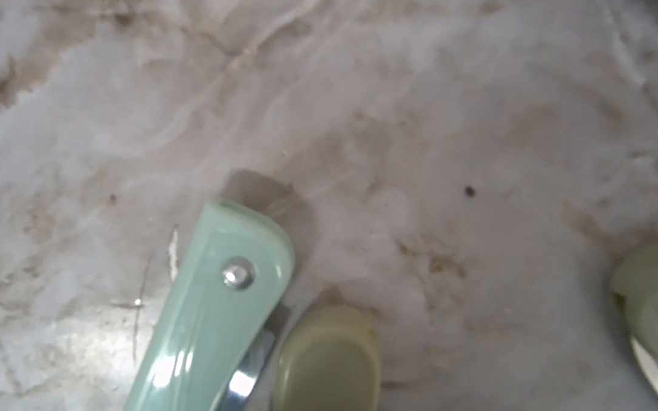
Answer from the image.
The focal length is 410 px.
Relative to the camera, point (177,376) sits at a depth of 3.5 in.
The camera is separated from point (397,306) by 3.6 in.
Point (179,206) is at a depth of 3.5 in.
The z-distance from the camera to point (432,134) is 3.3 in.
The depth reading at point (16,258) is 3.6 in.
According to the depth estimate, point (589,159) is 3.3 in from the camera.
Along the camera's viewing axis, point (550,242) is 3.4 in out.
